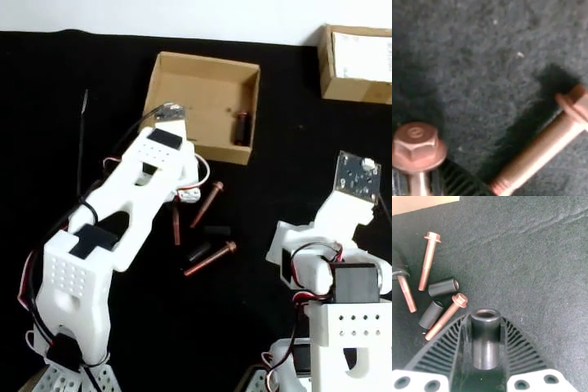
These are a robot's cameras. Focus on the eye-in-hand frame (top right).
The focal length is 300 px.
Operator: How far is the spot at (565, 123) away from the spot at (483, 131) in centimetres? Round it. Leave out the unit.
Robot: 3
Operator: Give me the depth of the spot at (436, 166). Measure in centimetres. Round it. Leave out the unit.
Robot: 10
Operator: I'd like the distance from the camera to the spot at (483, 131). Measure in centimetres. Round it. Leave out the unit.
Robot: 11
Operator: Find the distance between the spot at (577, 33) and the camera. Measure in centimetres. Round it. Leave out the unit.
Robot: 10
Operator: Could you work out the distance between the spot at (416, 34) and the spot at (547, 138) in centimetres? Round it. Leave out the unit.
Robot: 6
